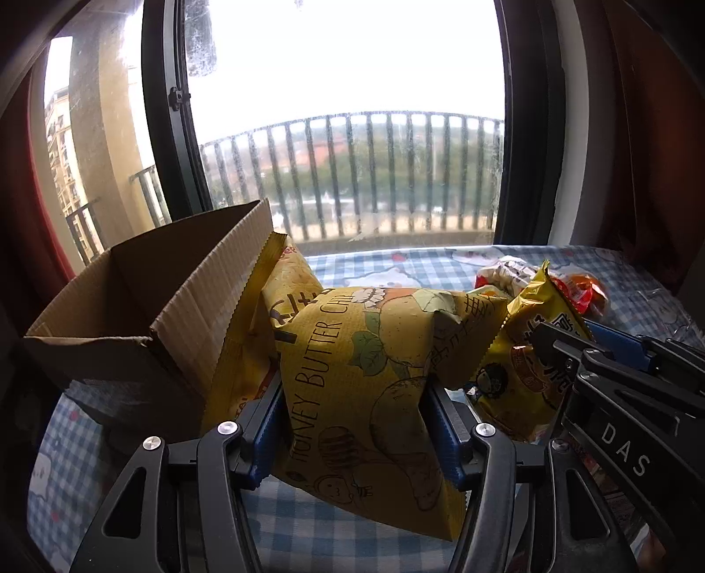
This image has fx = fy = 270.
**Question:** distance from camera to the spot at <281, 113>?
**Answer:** 0.458 m

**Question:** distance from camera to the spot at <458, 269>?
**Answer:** 0.386 m

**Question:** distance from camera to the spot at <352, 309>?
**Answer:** 0.111 m

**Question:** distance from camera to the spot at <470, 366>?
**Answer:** 0.131 m

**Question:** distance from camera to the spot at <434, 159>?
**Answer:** 0.530 m

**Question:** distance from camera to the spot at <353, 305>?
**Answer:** 0.113 m

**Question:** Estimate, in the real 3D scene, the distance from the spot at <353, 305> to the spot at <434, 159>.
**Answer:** 0.563 m

